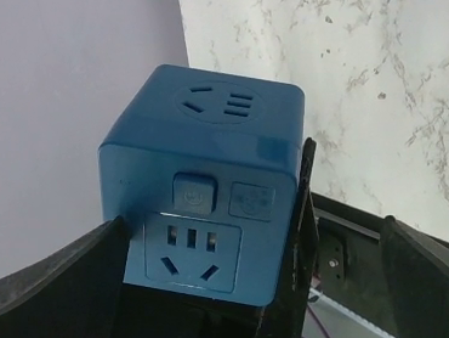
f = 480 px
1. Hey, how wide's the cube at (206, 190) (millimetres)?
about 57 mm
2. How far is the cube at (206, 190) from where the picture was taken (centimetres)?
about 13.6 cm
